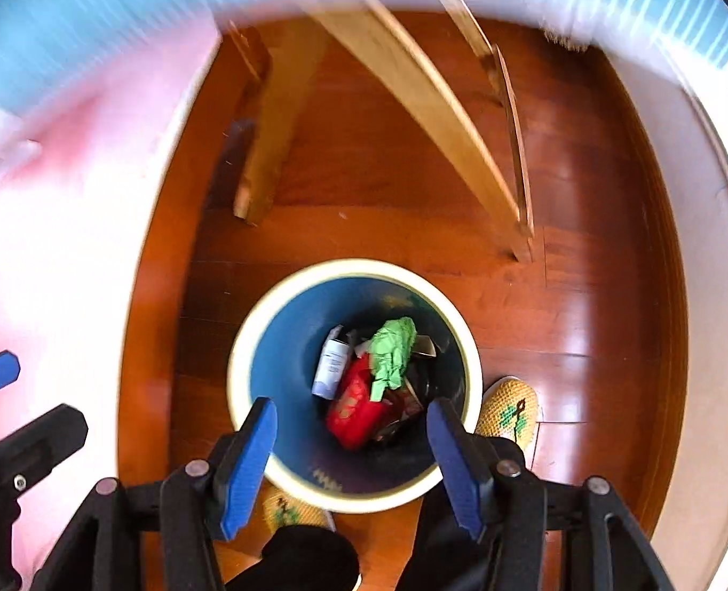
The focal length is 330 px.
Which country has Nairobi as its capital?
Nairobi is the capital of Kenya.

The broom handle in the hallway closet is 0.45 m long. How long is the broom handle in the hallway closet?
0.45 m

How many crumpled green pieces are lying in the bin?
There is one crumpled green piece in the bin.

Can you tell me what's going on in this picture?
A gripper is held above a round bin with some discarded items inside, on a reddish wooden floor beside wooden furniture legs and a person's feet in slippers.

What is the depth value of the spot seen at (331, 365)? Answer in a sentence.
The spot seen at (331, 365) sits about 0.438 m away.

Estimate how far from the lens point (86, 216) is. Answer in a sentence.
Its depth is about 0.229 m.

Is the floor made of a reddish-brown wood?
Yes, the floor looks like reddish-brown wood.

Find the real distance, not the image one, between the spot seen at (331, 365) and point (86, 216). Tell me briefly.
Looks like 0.358 m.

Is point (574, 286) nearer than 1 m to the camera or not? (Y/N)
Y.

